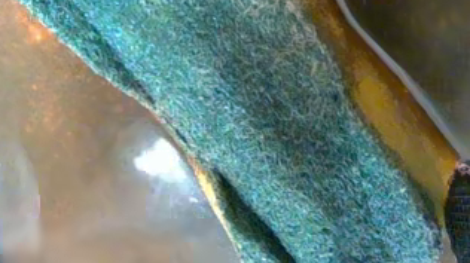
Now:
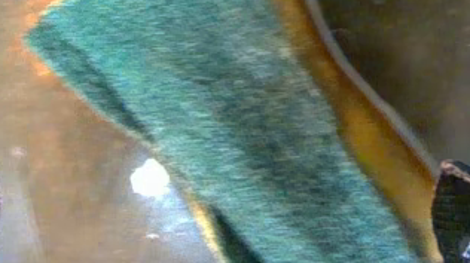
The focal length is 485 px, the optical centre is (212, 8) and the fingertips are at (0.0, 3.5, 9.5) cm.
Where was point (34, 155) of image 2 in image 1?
[34, 121]
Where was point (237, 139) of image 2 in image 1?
[239, 96]
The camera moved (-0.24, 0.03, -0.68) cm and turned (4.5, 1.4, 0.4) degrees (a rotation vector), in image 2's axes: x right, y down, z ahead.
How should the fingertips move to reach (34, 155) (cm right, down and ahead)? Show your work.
Same point in image 1: (34, 121)
Lens distortion: small
Corrected for the turn = (34, 121) rotated by (-4.5, -1.4, -0.4) degrees = (17, 165)
Parallax in x = 17 - 34 = -17 px
Pixels from centre = 17 - 212 = -195 px
Depth = (focal length · move right - pixels from centre · move ahead) / parallax = (485 · (-0.24) - (-195) · (-0.68)) / (-17) = (-116.4 - 132.6) / (-17) = -249 / (-17) = 14.6 cm
Right of the camera = (x - centre x) · depth / focal length = (34 - 212) · 14.6 / 485 = -5.4 cm
Down from the camera = (y - centre y) · depth / focal length = (155 - 8) · 14.6 / 485 = 4.4 cm
From the fingertips = (right, down, depth) - fingertips = (-5.4, 4.4, 14.6) - (0.0, 3.5, 9.5) = (-5.4, 0.9, 5.1) cm
Would the fingertips close on that exact spot? no
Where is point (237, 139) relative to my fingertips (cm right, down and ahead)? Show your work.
Same point in image 1: (239, 96)
Lens distortion: small
Corrected for the turn = (239, 96) rotated by (-4.5, -1.4, -0.4) degrees = (228, 136)
Parallax in x = 228 - 237 = -9 px, too small to triangulate
Depth ≈ 11.3 cm
Right of the camera = (x - centre x) · depth / focal length = (237 - 212) · 11.3 / 485 = 0.6 cm
Down from the camera = (y - centre y) · depth / focal length = (139 - 8) · 11.3 / 485 = 3.1 cm
From the fingertips = (right, down, depth) - fingertips = (0.6, 3.1, 11.3) - (0.0, 3.5, 9.5) = (0.6, -0.4, 1.8) cm
Would the fingertips close on that exact spot? no
